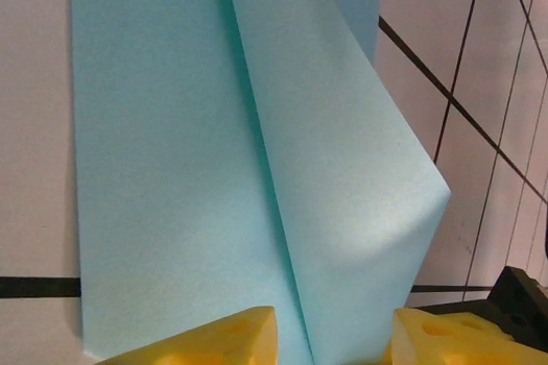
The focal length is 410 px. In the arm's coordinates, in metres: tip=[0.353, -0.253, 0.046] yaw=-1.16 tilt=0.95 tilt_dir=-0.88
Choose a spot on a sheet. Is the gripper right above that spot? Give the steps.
Sheet: at (171, 134)
Spot straight below the gripper: (228, 282)
Error right in the image ≈ -0.014 m
Error up in the image ≈ 0.043 m
Image right, in the arm's axes = (cos(yaw), sin(yaw)) = (cos(-1.16), sin(-1.16)) = (0.399, -0.917)
Image up, in the arm's axes = (-sin(yaw), cos(yaw)) = (0.917, 0.399)
Move = error right × image right + error up × image up = -0.014 × (0.399, -0.917) + 0.043 × (0.917, 0.399) = (0.034, 0.030) m
Target = tip + move = (0.353, -0.253) + (0.034, 0.030) = (0.387, -0.223) m
Length of the move = √(0.034² + 0.030²) = 0.045 m
Lined up (within 0.02 m)? 0.045 ≥ 0.02, so no
